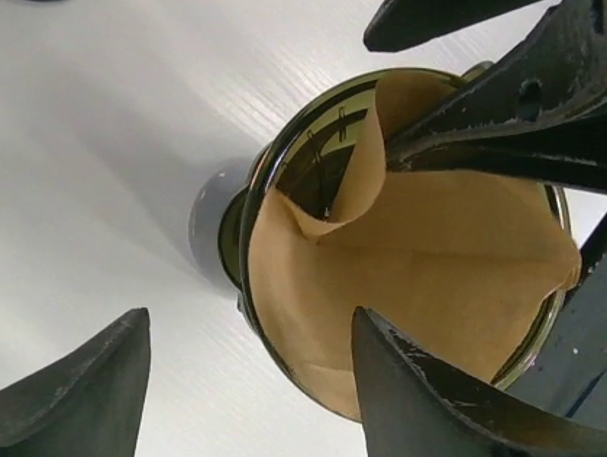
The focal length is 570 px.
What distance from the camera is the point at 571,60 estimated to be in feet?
0.333

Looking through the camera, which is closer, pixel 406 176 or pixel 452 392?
pixel 452 392

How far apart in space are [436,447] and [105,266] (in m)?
0.287

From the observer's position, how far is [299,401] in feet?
1.215

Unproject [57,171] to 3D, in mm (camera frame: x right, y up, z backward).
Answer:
(-146, 34, -323)

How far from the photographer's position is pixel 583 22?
9.4cm

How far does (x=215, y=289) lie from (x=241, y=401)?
0.075 m

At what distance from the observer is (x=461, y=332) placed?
0.526 feet

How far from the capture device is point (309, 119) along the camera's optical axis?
0.519 feet

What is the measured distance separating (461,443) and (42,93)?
12.65 inches

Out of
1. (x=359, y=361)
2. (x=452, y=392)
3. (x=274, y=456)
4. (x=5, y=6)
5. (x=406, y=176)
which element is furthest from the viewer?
(x=274, y=456)

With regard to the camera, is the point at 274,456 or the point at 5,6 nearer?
the point at 5,6

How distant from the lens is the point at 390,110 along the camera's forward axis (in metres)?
0.164

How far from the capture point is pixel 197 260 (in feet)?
1.142

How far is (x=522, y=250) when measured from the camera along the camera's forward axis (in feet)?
0.549

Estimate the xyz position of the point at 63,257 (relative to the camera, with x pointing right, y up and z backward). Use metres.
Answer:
(-0.143, -0.017, -0.324)

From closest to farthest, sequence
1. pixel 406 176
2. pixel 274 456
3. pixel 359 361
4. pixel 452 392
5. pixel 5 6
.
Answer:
pixel 452 392
pixel 359 361
pixel 406 176
pixel 5 6
pixel 274 456

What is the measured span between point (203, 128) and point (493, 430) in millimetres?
303

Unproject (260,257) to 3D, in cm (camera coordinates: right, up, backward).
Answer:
(-1.1, -0.7, -14.5)

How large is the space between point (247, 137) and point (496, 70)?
0.243m

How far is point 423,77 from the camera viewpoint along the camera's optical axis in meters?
0.160

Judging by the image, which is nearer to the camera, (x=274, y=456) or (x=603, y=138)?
(x=603, y=138)

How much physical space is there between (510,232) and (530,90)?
61 millimetres
